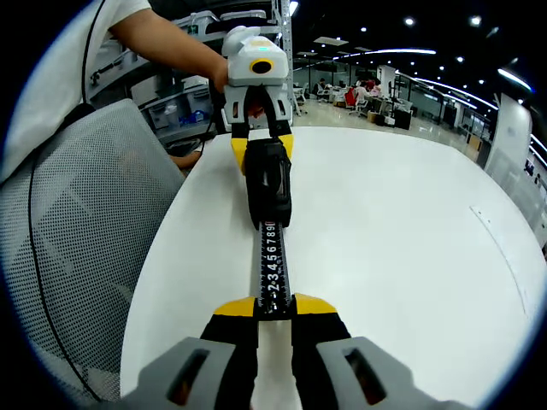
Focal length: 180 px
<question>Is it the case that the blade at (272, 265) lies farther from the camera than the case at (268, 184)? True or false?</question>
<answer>False</answer>
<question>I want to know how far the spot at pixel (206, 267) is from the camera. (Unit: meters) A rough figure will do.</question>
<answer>0.17m</answer>
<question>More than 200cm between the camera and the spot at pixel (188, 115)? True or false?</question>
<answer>False</answer>
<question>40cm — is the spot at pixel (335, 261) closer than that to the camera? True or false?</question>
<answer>True</answer>
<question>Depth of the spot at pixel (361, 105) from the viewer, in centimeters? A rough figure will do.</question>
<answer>383cm</answer>
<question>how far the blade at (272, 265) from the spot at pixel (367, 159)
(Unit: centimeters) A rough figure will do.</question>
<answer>33cm</answer>
